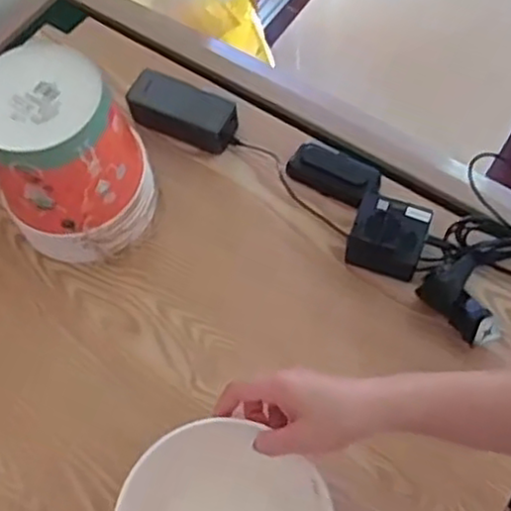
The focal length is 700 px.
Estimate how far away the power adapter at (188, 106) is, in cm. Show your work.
Edges: (128, 89), (236, 133)
Actual size ≈ 14.4 cm
Apparent size = √((236 - 128)² + (133 - 89)²) = 117 px
Distance from the camera = focal length × actual size / apparent size = 700 × 14.4 / 117 = 86.2 cm
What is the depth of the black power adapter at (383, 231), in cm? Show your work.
Edges: (400, 200), (375, 273)
Actual size ≈ 8.4 cm
Apparent size = √((400 - 375)² + (273 - 200)²) = 77 px
Distance from the camera = focal length × actual size / apparent size = 700 × 8.4 / 77 = 76.4 cm
